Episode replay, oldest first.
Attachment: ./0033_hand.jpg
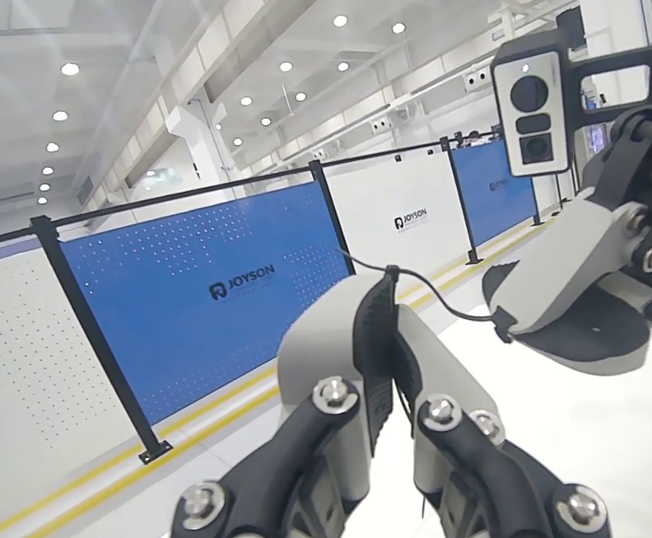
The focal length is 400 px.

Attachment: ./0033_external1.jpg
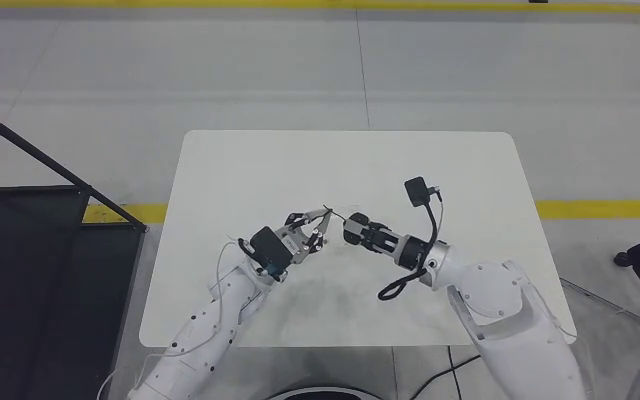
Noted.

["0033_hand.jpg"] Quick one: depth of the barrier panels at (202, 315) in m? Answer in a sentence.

I'd estimate 2.20 meters.

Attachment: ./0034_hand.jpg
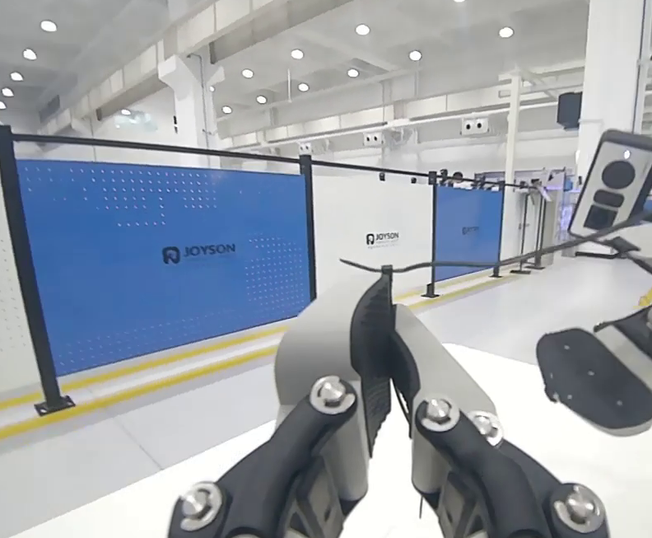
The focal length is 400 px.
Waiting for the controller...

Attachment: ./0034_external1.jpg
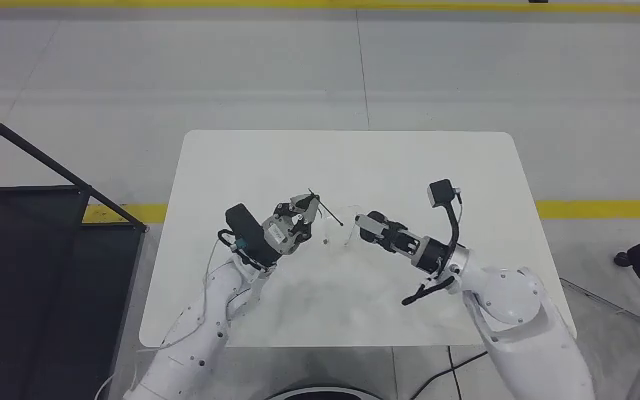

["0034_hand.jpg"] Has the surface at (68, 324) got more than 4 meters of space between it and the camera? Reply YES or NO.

NO

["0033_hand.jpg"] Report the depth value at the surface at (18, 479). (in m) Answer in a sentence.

The surface at (18, 479) sits about 1.71 meters away.

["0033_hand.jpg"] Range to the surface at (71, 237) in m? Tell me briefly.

About 1.97 meters from the camera.

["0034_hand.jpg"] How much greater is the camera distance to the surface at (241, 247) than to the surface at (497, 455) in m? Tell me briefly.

Just about 2.38 meters.

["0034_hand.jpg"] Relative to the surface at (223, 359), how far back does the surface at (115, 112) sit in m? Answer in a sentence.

That's about 3.84 meters.

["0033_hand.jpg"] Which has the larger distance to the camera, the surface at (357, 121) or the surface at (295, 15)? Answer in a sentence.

The surface at (357, 121) is more distant.

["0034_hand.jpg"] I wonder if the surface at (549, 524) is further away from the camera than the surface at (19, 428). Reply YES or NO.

NO

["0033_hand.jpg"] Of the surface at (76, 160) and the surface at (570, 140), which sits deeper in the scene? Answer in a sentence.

The surface at (76, 160), it's more distant.

